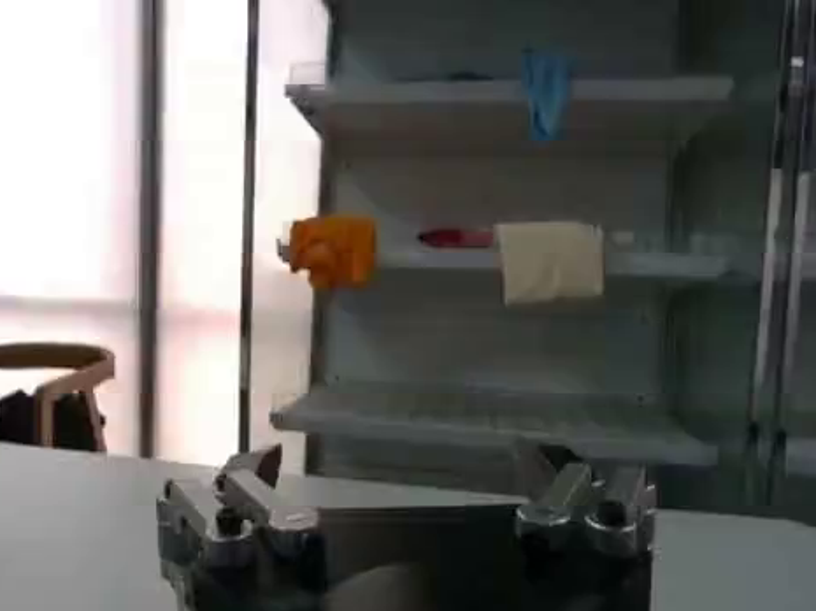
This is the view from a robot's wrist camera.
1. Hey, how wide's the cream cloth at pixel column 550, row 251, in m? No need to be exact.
It measures about 0.19 meters.
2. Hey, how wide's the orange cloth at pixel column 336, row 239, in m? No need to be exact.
It measures about 0.18 meters.
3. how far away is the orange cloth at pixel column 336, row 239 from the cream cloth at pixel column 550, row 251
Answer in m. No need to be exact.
Roughly 0.43 meters in a straight line.
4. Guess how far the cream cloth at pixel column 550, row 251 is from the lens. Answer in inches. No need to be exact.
Estimated at 45 inches.
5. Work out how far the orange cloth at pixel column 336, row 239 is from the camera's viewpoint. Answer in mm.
Roughly 1191 millimeters from the viewpoint.
